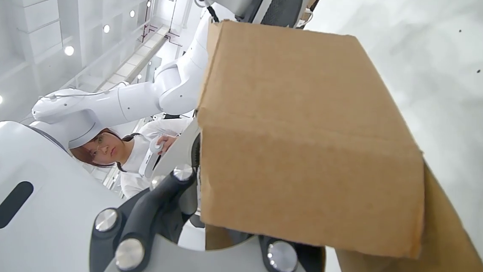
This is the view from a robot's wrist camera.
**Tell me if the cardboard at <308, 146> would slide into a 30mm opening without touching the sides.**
No

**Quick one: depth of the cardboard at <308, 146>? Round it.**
~6cm

